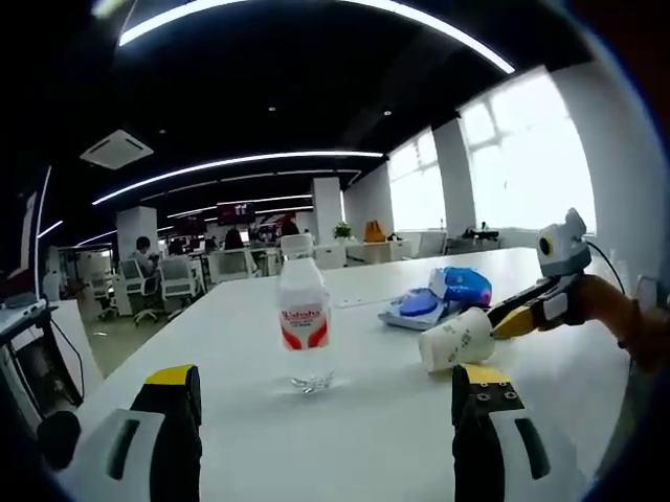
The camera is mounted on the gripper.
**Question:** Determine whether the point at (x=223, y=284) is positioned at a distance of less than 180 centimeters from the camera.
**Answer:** yes

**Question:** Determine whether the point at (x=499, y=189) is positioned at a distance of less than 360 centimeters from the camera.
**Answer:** yes

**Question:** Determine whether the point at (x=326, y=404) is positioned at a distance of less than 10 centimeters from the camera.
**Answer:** no

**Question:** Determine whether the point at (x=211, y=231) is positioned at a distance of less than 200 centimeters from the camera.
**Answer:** no

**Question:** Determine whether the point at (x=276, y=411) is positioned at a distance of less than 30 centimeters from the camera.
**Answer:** yes

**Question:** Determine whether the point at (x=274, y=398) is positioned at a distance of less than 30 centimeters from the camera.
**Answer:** yes

